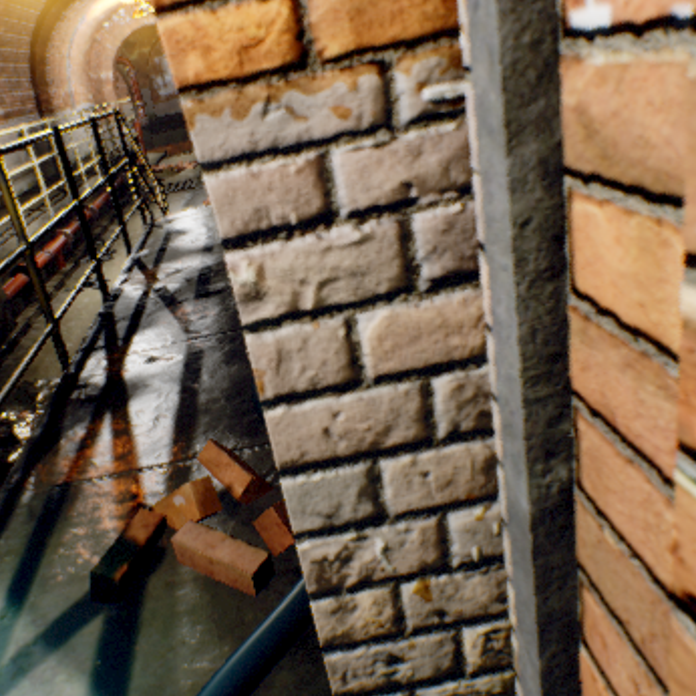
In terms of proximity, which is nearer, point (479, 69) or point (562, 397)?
point (479, 69)

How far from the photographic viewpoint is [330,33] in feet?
1.92

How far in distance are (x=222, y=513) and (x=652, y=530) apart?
6.01ft

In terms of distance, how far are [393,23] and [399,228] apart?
195 millimetres

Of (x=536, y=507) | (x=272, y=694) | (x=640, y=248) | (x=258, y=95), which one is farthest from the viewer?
(x=272, y=694)

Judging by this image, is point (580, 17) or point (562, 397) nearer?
point (580, 17)

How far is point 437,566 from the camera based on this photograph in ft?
2.83

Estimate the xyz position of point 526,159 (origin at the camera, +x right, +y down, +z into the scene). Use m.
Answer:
(0.13, -0.15, 0.51)

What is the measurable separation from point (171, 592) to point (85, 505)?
640 mm

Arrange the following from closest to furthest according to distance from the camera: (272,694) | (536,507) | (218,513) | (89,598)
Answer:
(536,507) → (272,694) → (89,598) → (218,513)

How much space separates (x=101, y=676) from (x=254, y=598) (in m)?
0.44

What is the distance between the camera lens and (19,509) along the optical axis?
2340mm

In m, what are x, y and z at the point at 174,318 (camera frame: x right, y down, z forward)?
(-1.12, -0.19, 3.98)

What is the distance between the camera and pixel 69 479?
8.14ft

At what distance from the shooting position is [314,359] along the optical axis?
72 centimetres

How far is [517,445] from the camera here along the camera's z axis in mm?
637

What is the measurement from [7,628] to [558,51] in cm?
205

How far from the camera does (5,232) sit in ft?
26.2

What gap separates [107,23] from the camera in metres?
18.3

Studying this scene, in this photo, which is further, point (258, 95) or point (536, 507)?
point (536, 507)

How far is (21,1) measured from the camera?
36.4ft

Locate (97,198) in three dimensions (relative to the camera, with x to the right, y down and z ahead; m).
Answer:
(-5.30, -3.17, 12.84)

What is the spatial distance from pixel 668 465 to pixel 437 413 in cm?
32
